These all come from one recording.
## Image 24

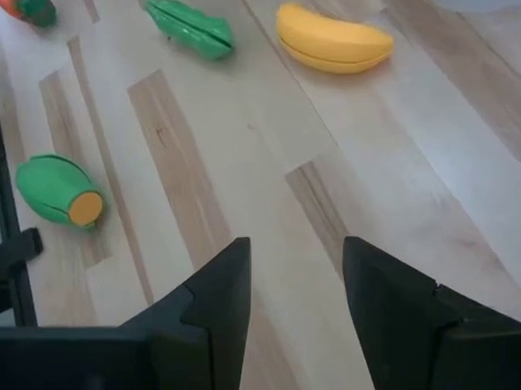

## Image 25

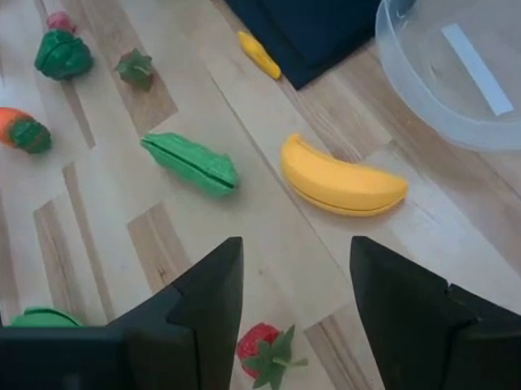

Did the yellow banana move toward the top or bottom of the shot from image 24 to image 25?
Bottom.

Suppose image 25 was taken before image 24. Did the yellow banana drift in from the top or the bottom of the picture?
The bottom.

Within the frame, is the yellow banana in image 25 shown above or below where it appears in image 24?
Below.

